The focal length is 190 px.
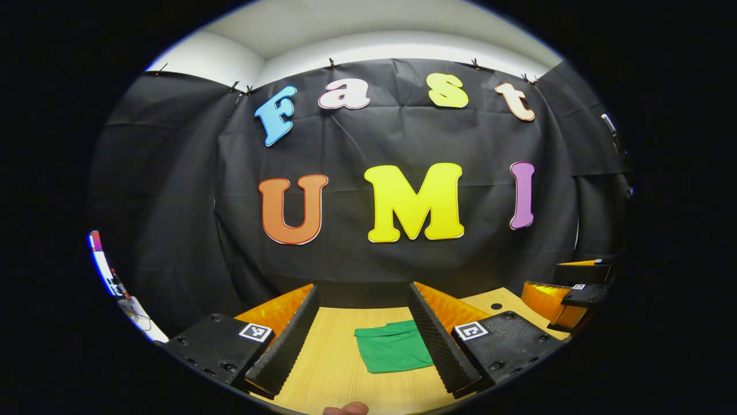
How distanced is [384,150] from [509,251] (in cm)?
64.3

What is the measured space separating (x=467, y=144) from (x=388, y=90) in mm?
426

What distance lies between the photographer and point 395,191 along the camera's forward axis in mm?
629

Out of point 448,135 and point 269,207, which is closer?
point 448,135

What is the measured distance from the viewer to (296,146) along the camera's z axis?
717mm

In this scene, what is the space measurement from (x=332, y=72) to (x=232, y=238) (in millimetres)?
1044

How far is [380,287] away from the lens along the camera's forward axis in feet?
2.096

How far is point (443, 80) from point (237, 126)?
1.057m

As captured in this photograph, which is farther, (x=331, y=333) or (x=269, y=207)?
(x=269, y=207)

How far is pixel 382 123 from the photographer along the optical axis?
2.145ft

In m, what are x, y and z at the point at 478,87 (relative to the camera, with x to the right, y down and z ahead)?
(0.478, -0.588, 0.503)

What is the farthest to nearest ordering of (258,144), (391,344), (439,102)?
(258,144) > (439,102) > (391,344)

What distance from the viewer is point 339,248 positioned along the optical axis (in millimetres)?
645

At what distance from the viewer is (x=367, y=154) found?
2.169ft

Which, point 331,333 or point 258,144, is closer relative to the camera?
point 331,333

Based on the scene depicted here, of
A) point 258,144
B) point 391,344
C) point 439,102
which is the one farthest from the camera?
point 258,144

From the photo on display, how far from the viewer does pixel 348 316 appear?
2.121ft

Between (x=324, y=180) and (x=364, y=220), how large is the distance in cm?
23.5

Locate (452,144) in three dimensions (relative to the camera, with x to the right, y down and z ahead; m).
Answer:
(0.317, -0.269, 0.585)

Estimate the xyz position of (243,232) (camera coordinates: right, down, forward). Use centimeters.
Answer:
(-53.8, 11.5, 67.2)

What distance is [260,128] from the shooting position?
740 millimetres

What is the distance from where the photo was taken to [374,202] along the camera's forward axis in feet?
2.099

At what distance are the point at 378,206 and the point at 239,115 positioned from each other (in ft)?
3.186
